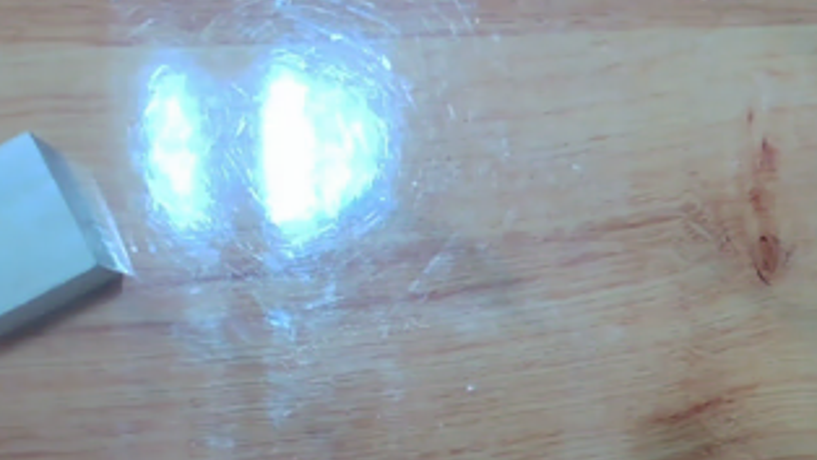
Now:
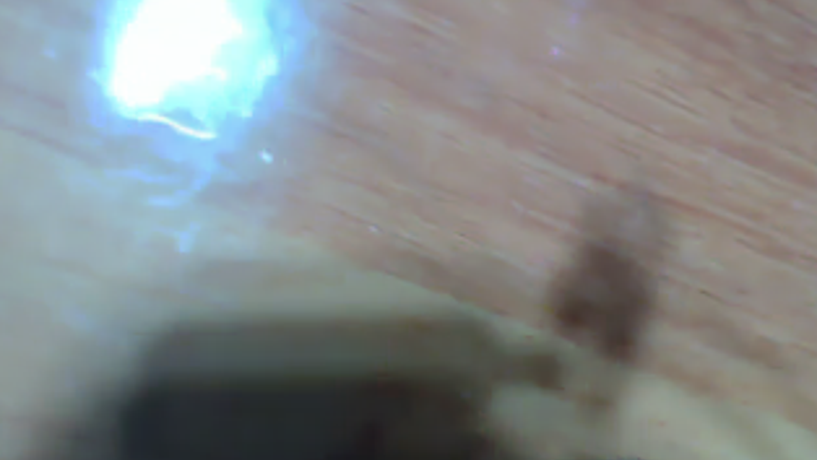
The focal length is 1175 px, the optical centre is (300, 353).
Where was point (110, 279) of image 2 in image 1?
[527, 114]
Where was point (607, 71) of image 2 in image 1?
out of view
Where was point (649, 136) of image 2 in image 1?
out of view
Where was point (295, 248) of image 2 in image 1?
[653, 37]
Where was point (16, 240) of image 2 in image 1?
[451, 112]
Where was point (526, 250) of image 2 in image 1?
out of view
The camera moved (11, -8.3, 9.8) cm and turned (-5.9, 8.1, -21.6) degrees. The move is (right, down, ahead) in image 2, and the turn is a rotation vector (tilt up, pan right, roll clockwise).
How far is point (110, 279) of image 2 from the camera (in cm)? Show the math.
In image 1: (527, 114)
Lens distortion: small
Without the rotation = (527, 114) rotated by (5.9, -8.1, 21.6) degrees = (459, 65)
Disparity in x = 459 - 110 = 349 px
Pixels from centre = 459 - 300 = 159 px
Depth = (focal length × move right - pixels from centre × move ahead) / disparity = (1175 × 11 - 159 × 9.8) / 349 = (12925 - 1558.2) / 349 = 11366.8 / 349 = 32.6 cm
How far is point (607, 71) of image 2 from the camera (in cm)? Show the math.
In image 1: out of view, so can't triangulate
Depth by eye ≈ 33.3 cm
